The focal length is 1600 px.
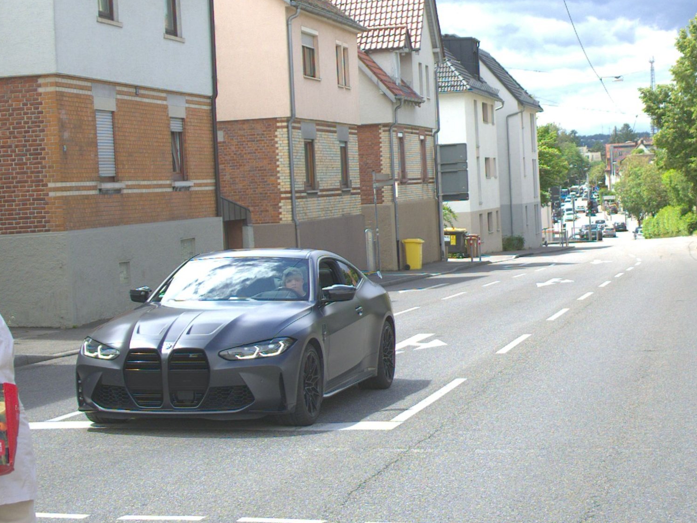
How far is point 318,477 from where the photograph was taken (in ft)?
33.3

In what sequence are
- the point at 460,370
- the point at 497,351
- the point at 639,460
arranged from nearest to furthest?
the point at 639,460 < the point at 460,370 < the point at 497,351

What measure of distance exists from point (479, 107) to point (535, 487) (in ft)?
221

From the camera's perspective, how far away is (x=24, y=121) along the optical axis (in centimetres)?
2754

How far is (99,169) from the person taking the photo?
28373 mm

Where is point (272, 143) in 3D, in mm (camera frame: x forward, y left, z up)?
(42177, 1999, 3095)

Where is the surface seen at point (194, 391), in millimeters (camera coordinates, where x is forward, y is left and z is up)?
(12258, 1184, -991)

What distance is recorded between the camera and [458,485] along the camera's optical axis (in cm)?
984

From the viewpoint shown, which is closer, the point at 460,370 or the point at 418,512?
the point at 418,512

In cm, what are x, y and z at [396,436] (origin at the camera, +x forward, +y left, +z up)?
(1207, -36, -132)

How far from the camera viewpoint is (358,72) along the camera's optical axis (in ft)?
160

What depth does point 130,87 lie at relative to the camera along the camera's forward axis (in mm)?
29948

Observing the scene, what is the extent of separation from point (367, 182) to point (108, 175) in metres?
21.1

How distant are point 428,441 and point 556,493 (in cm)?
256

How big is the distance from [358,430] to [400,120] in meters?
42.7

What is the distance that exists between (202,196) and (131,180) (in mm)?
3965

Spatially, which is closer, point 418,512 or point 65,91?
point 418,512

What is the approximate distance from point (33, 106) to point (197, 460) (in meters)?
17.3

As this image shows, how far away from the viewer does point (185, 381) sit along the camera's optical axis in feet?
40.2

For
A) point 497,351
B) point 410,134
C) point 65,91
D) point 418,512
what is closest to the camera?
point 418,512

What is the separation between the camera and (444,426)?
12854 millimetres

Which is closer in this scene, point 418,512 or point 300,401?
point 418,512

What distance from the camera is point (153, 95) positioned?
102ft
